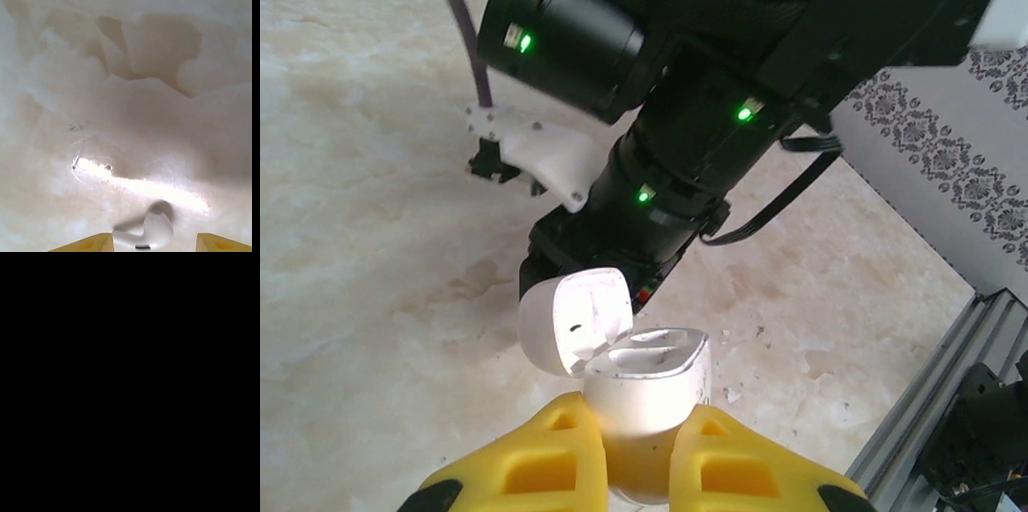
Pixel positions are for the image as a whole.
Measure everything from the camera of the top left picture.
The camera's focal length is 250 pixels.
jaw tips to the white stemmed plastic earbud @ (155, 228) forward along the gripper's pointing direction ... 0.9 inches
